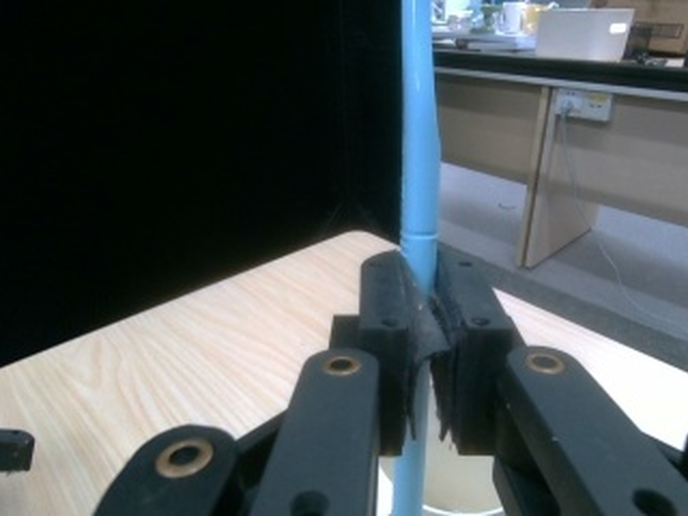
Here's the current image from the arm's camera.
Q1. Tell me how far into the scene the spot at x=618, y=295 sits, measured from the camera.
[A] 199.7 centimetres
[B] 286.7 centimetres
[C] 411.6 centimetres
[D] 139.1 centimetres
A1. [A] 199.7 centimetres

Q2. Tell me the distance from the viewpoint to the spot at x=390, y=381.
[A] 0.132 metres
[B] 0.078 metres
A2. [B] 0.078 metres

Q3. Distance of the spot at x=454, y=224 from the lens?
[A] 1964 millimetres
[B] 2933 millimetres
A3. [B] 2933 millimetres

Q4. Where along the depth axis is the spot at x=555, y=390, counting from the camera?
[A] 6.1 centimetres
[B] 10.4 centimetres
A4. [A] 6.1 centimetres

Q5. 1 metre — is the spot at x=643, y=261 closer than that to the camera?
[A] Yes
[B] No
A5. [B] No

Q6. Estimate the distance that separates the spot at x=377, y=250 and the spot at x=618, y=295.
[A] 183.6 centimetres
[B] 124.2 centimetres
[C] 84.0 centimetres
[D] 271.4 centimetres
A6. [A] 183.6 centimetres

